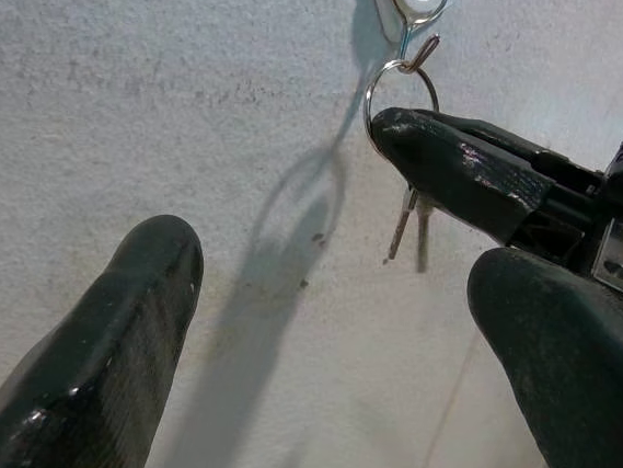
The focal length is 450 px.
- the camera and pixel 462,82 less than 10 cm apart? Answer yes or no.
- No
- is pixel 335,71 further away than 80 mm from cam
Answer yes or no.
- Yes
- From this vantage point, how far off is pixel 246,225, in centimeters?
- That's 19.3 cm.
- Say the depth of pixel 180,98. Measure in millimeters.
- Looks like 154 mm.
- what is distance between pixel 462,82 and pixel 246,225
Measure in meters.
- Close to 0.132 m.
